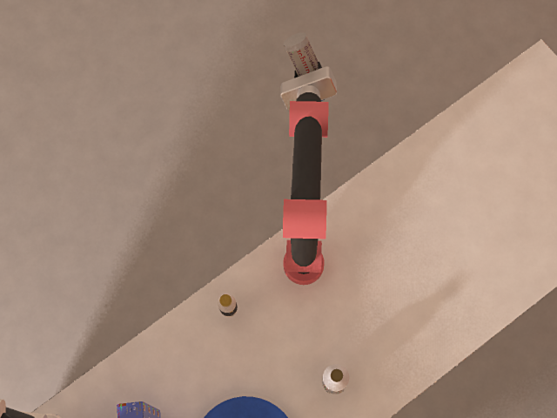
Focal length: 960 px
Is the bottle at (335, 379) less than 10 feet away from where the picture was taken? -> yes
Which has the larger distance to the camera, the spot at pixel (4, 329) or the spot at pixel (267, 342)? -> spot at pixel (4, 329)
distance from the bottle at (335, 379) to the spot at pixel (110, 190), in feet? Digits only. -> 4
